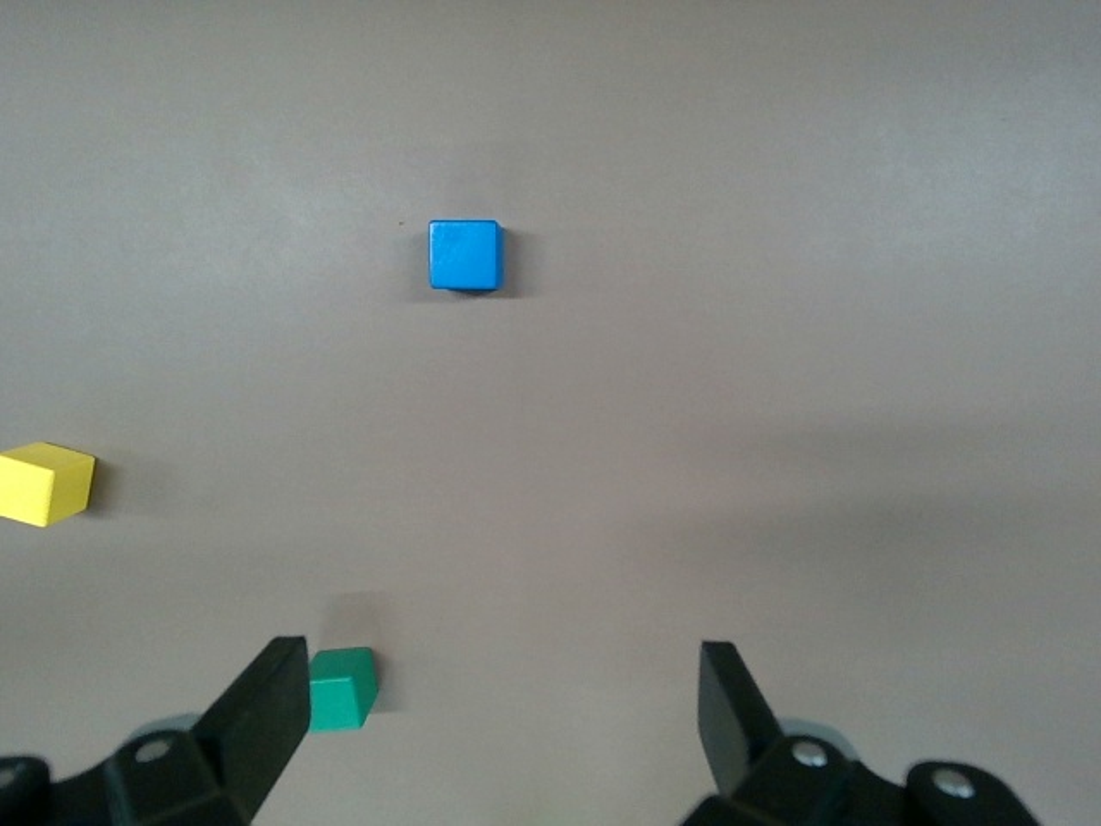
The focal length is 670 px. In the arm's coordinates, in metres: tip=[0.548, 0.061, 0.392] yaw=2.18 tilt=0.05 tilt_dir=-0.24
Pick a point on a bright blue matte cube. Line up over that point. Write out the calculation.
Bright blue matte cube: pixel (465, 248)
Spot straight below the gripper: (554, 417)
Gap right in the picture ≈ -0.061 m
Gap up in the picture ≈ 0.133 m
Picture right, in the arm's axes = (cos(yaw), sin(yaw)) = (cos(2.18), sin(2.18)) = (-0.572, 0.820)
Picture up, in the arm's axes = (-sin(yaw), cos(yaw)) = (-0.820, -0.572)
Move = gap right · picture right + gap up · picture up = -0.061 · (-0.572, 0.820) + 0.133 · (-0.820, -0.572) = (-0.074, -0.126) m
Goal = tip + move = (0.548, 0.061) + (-0.074, -0.126) = (0.474, -0.065) m
Length of the move = √((-0.074)² + (-0.126)²) = 0.146 m
Already lined up (within 0.02 m)? 0.146 ≥ 0.02, so no
